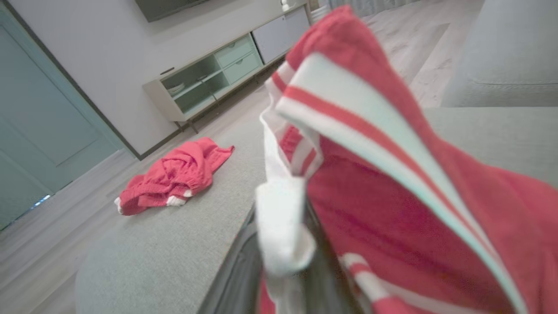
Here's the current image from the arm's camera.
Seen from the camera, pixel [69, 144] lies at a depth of 2.21 meters.
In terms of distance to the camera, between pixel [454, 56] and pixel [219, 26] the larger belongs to pixel [219, 26].
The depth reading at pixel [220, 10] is 2.09 meters.
